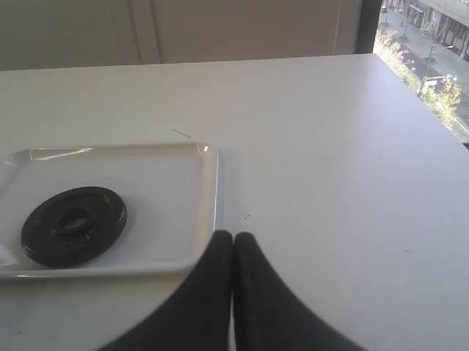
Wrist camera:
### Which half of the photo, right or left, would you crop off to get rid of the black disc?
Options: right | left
left

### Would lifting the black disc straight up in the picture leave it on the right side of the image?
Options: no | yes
no

